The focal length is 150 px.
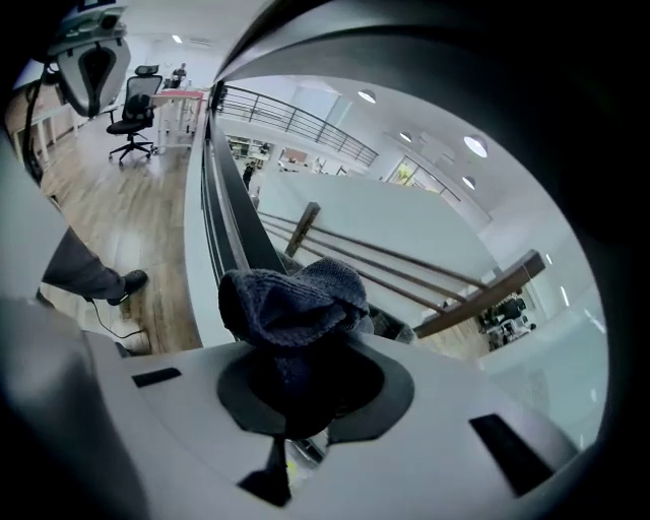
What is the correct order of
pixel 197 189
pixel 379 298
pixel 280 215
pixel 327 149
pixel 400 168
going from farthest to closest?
1. pixel 400 168
2. pixel 327 149
3. pixel 280 215
4. pixel 379 298
5. pixel 197 189

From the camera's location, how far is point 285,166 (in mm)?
5529

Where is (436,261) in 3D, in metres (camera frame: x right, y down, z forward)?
(0.997, 0.029, 1.176)

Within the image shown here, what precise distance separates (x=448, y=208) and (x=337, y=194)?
4.205ft

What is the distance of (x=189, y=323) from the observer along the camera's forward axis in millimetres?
592

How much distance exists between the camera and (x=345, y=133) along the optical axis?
4896 mm

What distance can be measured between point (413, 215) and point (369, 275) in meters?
0.794

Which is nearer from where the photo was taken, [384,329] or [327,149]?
[384,329]

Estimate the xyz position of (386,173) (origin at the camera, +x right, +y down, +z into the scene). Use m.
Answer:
(3.035, -4.133, 6.542)

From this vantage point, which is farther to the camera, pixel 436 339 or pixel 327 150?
pixel 327 150

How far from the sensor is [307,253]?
8.155 feet

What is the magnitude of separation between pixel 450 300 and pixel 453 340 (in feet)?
3.263

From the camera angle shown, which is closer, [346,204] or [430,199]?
[430,199]

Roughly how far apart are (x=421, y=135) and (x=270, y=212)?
5.652 meters

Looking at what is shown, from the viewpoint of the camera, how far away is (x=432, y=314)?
4.109 ft

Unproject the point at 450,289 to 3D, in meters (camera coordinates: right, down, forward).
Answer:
(1.114, 0.279, 1.104)

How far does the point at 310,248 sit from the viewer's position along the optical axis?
2.416 m

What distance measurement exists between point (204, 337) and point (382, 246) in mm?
1614

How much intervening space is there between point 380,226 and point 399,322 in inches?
39.37

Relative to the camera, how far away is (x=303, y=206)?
7.959 ft

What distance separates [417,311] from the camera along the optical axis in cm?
132.2

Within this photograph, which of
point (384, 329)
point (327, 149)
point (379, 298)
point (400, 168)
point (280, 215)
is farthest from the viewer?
point (400, 168)

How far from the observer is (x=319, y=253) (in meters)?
2.216
